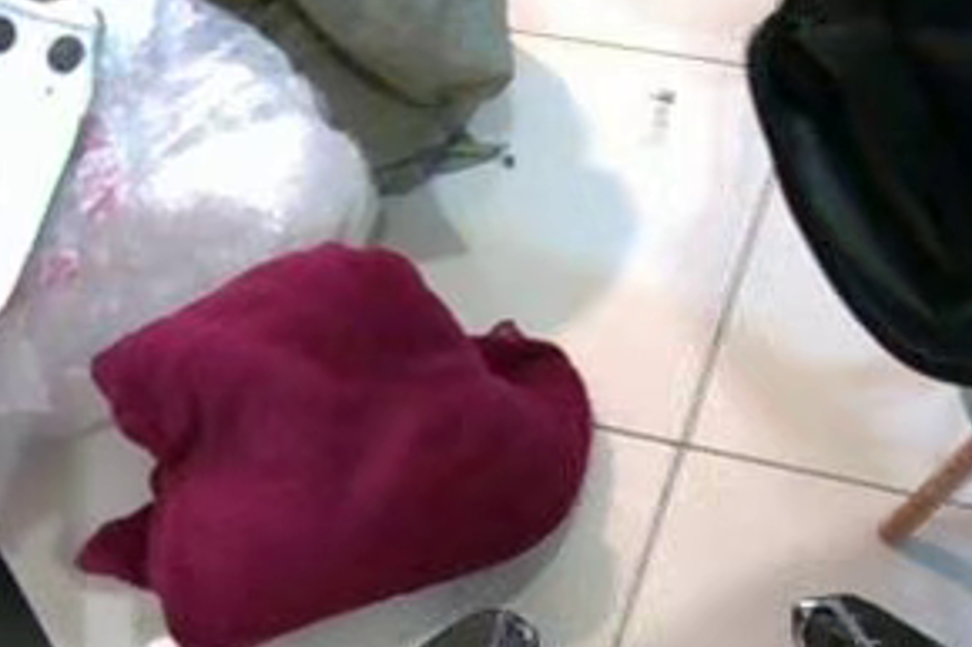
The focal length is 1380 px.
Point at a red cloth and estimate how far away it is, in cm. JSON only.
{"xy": [353, 454], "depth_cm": 91.0}
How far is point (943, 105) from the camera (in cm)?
60.9
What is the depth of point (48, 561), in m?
0.999
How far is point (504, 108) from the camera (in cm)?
136.7
